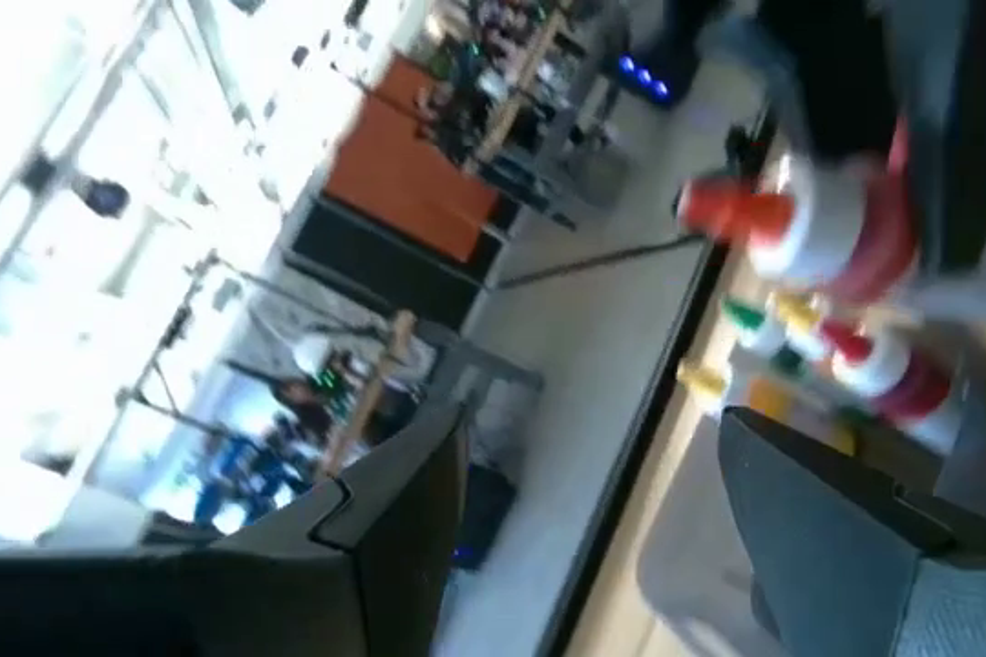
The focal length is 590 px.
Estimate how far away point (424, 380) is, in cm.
325.6
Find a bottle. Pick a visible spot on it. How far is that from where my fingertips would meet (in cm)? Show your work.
Where the fingertips would meet: pixel (604, 437), depth ≈ 11.0 cm
Bottle: pixel (738, 389), depth ≈ 33.3 cm
Forward = object depth - fingertip depth = 33.3 - 11.0 = 22.3 cm
Right of the fingertips ≈ 9.6 cm
Down from the fingertips ≈ 1.2 cm
Straight-line distance = √(forward² + right² + down²) = √(22.3² + 9.6² + 1.2²) = 24.3 cm
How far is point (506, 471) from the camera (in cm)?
321.8
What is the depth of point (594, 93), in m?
4.087
